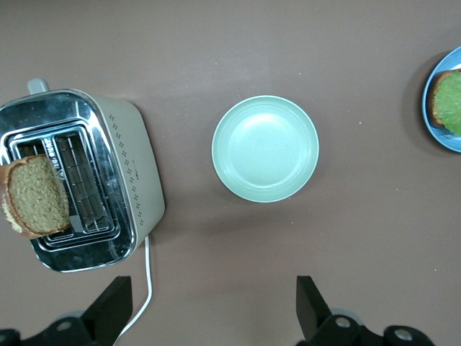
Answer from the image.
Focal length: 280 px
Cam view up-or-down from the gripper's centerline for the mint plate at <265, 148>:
up
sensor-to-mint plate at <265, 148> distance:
53.6 cm
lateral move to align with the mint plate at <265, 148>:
right by 7.2 cm
